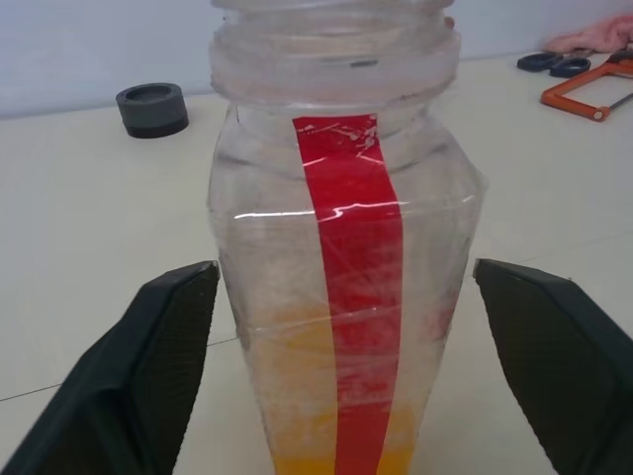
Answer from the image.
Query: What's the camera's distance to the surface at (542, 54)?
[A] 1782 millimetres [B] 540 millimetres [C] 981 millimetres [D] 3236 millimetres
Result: B
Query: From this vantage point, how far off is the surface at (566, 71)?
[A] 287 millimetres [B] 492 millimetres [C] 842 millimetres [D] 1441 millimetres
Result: B
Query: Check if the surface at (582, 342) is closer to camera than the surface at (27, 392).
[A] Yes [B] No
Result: A
